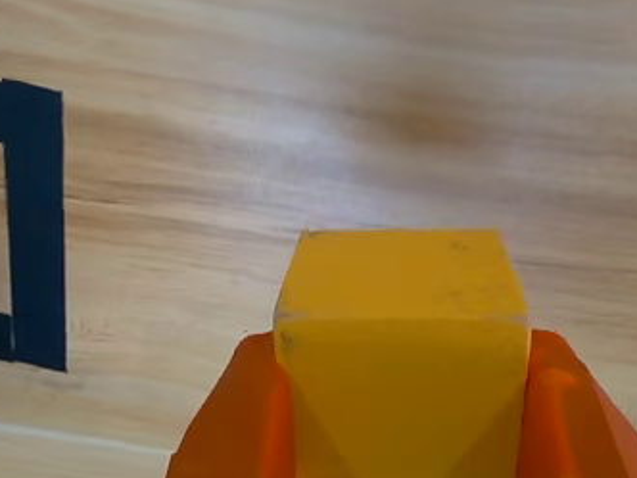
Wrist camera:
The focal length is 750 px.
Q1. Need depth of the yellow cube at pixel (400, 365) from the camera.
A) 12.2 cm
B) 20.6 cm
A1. A

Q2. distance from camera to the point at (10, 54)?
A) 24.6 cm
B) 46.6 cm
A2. A

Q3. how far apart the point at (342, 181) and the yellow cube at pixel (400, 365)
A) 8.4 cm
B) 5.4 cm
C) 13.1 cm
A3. C

